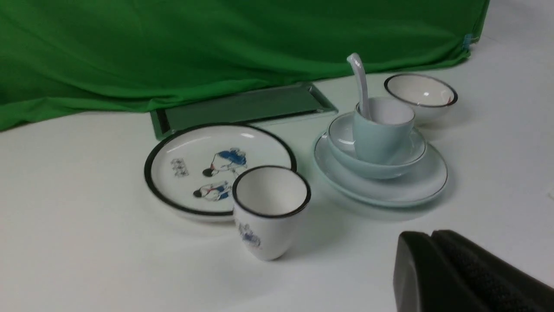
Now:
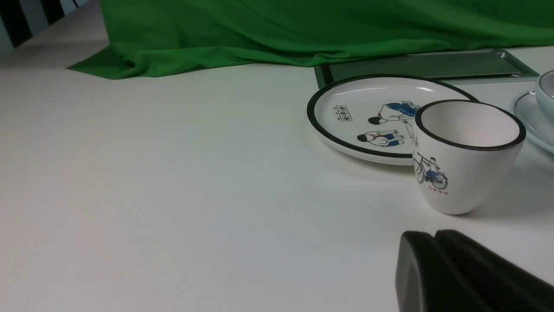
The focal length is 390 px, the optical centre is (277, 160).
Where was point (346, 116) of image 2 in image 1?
[183, 170]
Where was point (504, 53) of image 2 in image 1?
[311, 87]
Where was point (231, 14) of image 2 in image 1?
[52, 66]
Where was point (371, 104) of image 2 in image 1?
[204, 154]
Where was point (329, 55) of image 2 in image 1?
[163, 100]
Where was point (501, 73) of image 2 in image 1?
[309, 110]
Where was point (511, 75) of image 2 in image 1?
[316, 111]
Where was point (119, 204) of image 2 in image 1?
out of view
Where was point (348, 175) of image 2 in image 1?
[187, 234]
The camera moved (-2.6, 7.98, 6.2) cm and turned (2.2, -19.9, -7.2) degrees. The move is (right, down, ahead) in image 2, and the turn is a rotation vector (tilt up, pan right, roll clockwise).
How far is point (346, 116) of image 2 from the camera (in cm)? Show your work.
In image 1: (183, 170)
Lens distortion: small
Corrected for the turn = (183, 170) rotated by (-2.2, 19.9, 7.2) degrees = (319, 182)
Parallax in y = 182 − 116 = 66 px
Pixels from centre = 182 − 160 = 22 px
Depth = (focal length × move down − pixels from centre × move ahead) / parallax = (390 × 7.98 − 22 × 6.2) / 66 = (3112.2 − 136.4) / 66 = 2975.8 / 66 = 45.1 cm
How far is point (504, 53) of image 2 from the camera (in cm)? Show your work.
In image 1: (311, 87)
Lens distortion: small
Corrected for the turn = (311, 87) rotated by (-2.2, 19.9, 7.2) degrees = (466, 110)
Parallax in y = 110 − 53 = 57 px
Pixels from centre = 110 − 160 = -50 px
Depth = (focal length × move down − pixels from centre × move ahead) / parallax = (390 × 7.98 − (-50) × 6.2) / 57 = (3112.2 − (-310)) / 57 = 3422.2 / 57 = 60.0 cm
